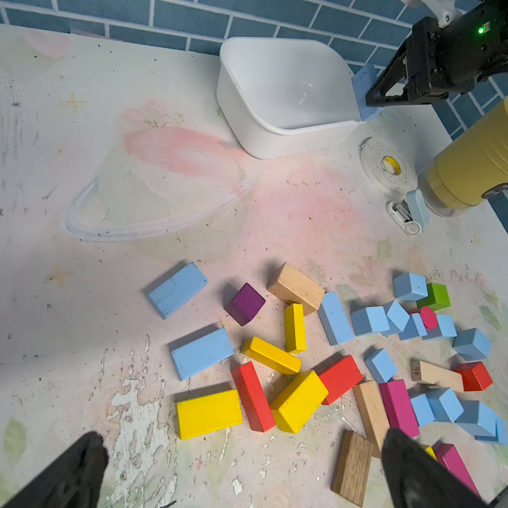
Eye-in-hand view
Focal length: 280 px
Depth of the blue block near x=181, y=286 from the viewer? Answer: Close to 30.4 centimeters.
What is the fingertip distance to the purple cube near x=247, y=304? Answer: 21.3 centimeters in a straight line.
how much to nudge the hand left or right for the blue block near x=181, y=286 Answer: 6.4 centimeters to the left, roughly.
